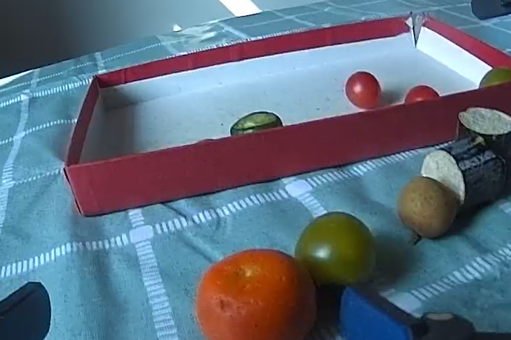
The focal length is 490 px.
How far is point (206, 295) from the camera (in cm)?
17.3
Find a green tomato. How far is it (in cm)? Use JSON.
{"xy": [335, 248], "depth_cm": 18.2}
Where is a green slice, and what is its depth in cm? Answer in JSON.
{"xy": [256, 123], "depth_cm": 28.5}
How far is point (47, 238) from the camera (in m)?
0.268
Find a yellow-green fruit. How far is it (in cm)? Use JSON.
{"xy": [498, 77], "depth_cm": 28.1}
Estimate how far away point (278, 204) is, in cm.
26.2
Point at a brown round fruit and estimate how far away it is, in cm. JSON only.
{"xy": [428, 205], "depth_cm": 20.1}
